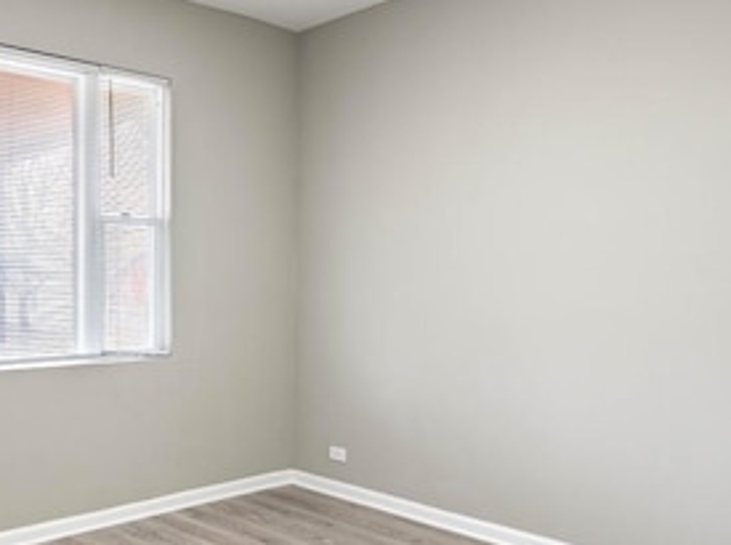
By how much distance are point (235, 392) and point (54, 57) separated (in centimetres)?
223

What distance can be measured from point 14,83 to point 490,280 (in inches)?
104

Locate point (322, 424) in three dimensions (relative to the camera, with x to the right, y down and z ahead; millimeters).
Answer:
(-304, 963, 4997)

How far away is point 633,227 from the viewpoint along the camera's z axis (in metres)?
3.79

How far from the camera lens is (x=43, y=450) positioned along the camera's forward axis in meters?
3.75

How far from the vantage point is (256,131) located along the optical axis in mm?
4897

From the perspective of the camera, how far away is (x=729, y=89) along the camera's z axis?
3531 millimetres

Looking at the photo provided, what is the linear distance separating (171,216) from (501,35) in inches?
79.2

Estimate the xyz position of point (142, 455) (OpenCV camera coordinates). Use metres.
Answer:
(-1.27, 1.03, 4.22)

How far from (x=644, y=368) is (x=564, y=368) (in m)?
0.37

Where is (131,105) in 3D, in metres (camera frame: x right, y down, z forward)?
(-1.34, -0.95, 4.25)

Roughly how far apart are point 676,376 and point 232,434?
96.6 inches

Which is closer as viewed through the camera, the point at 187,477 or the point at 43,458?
the point at 43,458

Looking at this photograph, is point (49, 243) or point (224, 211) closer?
point (49, 243)

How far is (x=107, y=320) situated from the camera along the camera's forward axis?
4.09 m

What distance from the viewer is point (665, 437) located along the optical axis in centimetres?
369

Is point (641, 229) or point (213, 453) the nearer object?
point (641, 229)

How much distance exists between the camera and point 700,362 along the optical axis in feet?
11.9

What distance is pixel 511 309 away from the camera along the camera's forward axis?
4.18 meters

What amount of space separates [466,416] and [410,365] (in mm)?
435

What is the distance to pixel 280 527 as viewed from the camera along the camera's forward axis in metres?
4.19
